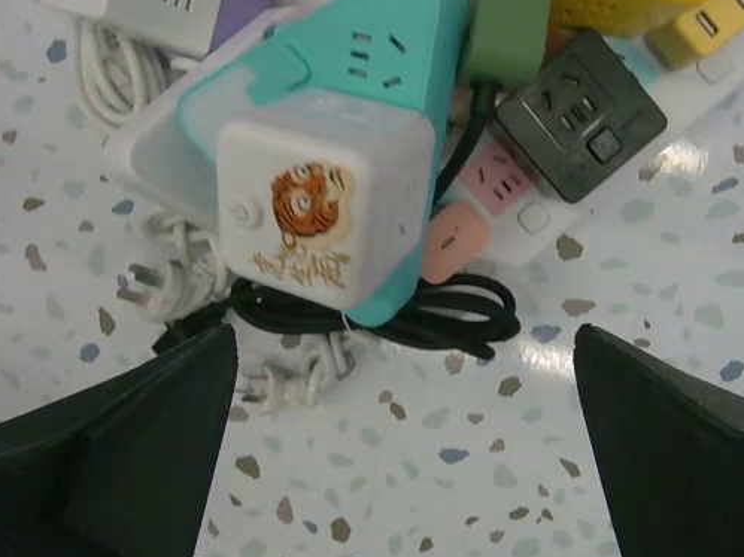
Which appears later when sweeping across the photo from left to right, the black cube socket at (x=585, y=116) or the yellow cube socket at (x=711, y=24)?
the yellow cube socket

To slide the black cube socket at (x=585, y=116) away from the yellow cube socket at (x=711, y=24), which way should I push it, right or left, from the camera's view?
left

